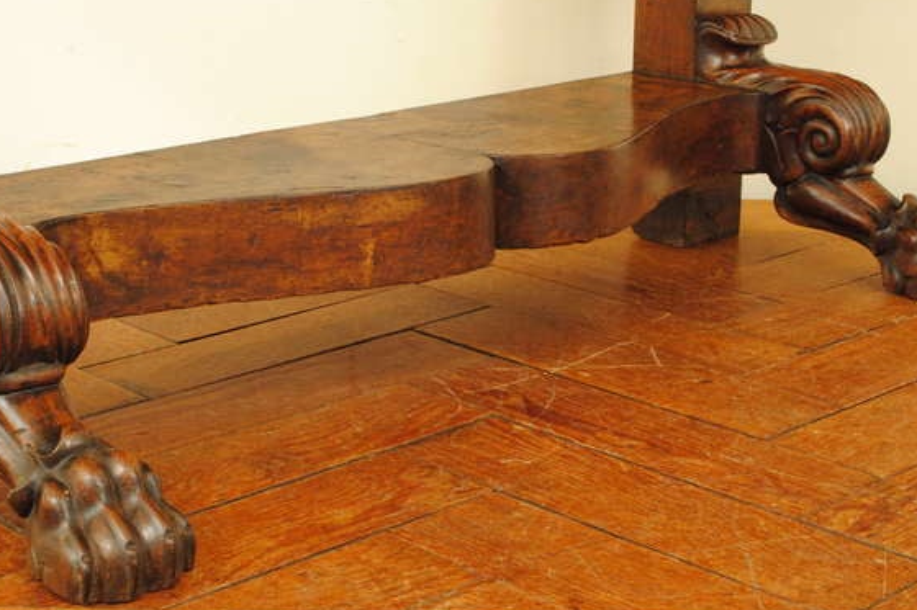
Query: How far from the carved claw foot at (840,165) is the lion paw foot at (105,529)?
Result: 3.4 ft.
Query: Check whether the width of the lion paw foot at (105,529) is under 0.17 ft. True or false?
Result: False.
Query: If you measured from the camera, would the lion paw foot at (105,529) or the carved claw foot at (840,165) be closer?
Result: The lion paw foot.
